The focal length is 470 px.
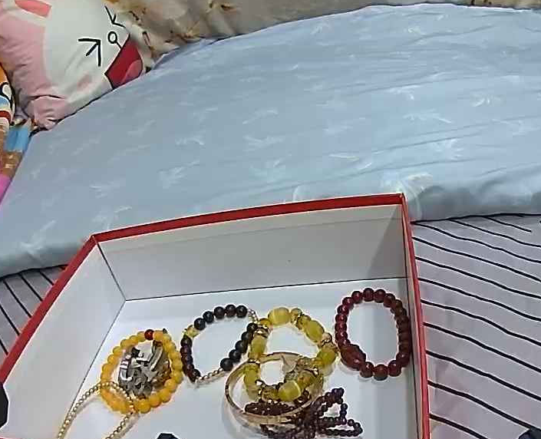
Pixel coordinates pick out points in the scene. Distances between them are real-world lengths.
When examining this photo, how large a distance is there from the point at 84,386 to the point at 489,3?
1.103 m

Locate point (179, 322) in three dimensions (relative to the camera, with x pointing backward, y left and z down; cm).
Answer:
(-33.1, 6.6, 7.1)

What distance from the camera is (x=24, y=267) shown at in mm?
441

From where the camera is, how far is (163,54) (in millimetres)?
1119

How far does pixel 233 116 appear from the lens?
0.596 m

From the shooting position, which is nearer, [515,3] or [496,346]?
[496,346]

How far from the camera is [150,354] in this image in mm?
295

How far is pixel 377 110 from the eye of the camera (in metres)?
0.518

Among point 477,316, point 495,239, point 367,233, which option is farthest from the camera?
point 495,239

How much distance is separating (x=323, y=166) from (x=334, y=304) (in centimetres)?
14.9

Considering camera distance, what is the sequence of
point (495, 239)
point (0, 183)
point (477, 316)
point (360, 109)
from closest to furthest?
point (477, 316) < point (495, 239) < point (360, 109) < point (0, 183)

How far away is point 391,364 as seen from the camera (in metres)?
0.246

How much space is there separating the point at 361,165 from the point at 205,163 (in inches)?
6.37

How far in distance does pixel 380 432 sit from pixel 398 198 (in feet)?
0.467

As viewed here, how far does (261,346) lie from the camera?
28.3 centimetres

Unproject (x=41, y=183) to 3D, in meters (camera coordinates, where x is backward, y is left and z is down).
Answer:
(-0.574, 0.301, -0.059)

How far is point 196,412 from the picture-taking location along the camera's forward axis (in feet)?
0.842

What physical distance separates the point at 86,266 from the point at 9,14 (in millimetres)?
763

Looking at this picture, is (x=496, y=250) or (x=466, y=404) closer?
(x=466, y=404)

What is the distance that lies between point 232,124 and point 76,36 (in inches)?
22.11

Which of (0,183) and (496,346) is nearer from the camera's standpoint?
(496,346)

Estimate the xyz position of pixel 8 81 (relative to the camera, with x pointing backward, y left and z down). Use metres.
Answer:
(-0.831, 0.531, -0.299)

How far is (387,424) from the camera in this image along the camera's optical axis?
0.718 feet
